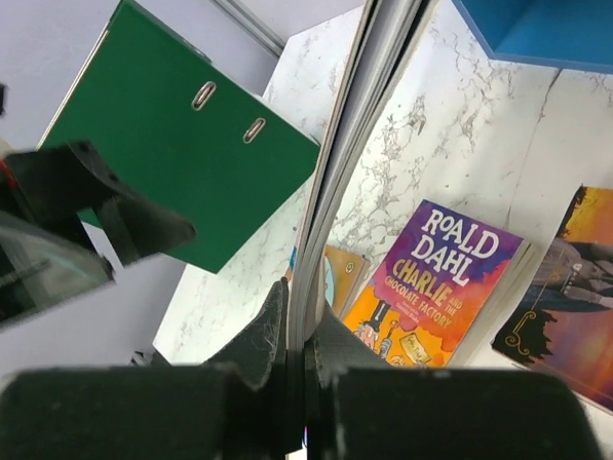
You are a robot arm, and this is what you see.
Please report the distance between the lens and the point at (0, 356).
Approximately 0.667 metres.
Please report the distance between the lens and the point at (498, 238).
Approximately 0.333 metres.
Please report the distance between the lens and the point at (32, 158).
Approximately 0.268 metres.
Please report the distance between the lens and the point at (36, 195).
Approximately 0.262 metres.
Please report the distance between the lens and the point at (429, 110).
Approximately 0.487 metres.
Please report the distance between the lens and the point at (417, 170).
Approximately 0.463 metres.
